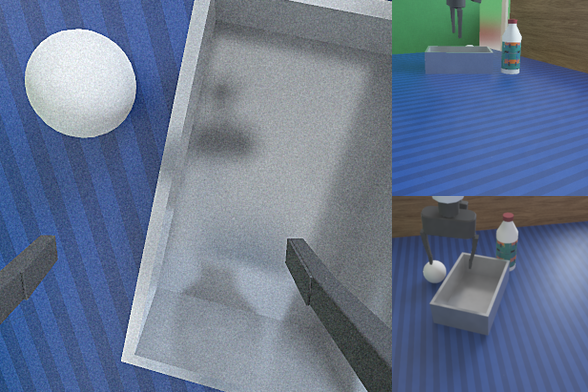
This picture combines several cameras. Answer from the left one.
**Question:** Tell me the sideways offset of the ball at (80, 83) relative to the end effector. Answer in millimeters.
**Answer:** 52 millimeters left, more or less.

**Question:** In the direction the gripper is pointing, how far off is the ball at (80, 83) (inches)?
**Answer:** 2.2 inches in the pointing direction.

